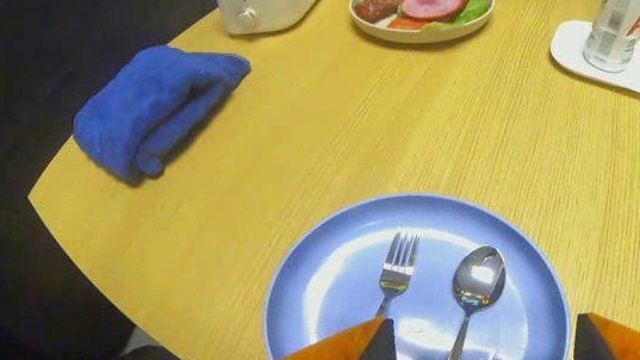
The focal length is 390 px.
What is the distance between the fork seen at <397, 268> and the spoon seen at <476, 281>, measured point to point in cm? 5.5 cm.
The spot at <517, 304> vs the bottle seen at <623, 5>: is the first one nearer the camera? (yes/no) Yes.
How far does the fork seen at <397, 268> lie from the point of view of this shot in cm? 26.3 cm.
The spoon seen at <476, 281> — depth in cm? 23.7 cm.
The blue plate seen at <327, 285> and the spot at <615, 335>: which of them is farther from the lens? The blue plate seen at <327, 285>.
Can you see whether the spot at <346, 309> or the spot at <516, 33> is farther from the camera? The spot at <516, 33>.
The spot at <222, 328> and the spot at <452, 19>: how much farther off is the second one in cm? 16.3 cm.
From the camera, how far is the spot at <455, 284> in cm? 24.4 cm.
